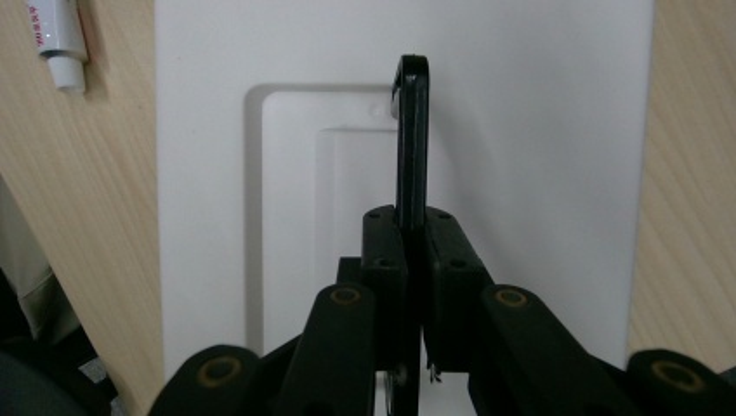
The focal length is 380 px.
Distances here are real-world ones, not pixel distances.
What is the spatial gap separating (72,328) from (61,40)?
0.947 feet

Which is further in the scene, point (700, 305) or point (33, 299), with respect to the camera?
point (33, 299)

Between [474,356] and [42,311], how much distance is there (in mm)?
407

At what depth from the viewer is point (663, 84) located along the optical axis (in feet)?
0.730

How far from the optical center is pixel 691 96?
8.77 inches

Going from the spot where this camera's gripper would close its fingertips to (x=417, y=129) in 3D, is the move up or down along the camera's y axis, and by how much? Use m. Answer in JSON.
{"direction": "up", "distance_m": 0.025}

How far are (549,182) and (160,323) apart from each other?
0.232 meters

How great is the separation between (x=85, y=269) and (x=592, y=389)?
10.59 inches

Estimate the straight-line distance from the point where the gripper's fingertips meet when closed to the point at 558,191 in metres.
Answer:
0.094

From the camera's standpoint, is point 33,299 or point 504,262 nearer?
point 504,262

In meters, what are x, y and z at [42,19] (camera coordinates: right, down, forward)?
(-0.174, -0.101, 0.201)

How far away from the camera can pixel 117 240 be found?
0.744ft

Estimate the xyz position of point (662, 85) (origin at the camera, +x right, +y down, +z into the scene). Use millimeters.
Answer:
(175, -73, 223)

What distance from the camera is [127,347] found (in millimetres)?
231

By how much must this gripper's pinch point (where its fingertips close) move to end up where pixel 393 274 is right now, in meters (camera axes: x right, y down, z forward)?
(-0.004, 0.007, -0.037)

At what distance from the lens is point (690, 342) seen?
9.10 inches

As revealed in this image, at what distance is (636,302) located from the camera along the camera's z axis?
230mm

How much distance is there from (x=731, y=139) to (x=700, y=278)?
0.085 metres

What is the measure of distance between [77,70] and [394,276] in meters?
0.234

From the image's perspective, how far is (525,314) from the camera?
0.066 meters

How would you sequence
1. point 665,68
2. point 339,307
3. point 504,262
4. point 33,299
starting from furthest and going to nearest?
point 33,299 → point 665,68 → point 504,262 → point 339,307

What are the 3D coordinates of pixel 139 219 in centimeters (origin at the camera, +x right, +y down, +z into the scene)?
(-13.7, 0.7, 22.6)

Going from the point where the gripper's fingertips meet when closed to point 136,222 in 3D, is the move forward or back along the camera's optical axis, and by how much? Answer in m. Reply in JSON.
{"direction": "forward", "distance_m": 0.114}

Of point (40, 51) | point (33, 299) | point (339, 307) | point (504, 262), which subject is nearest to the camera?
point (339, 307)

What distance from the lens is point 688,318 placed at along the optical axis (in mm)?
230

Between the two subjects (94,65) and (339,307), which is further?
(94,65)

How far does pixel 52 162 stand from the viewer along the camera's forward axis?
224mm
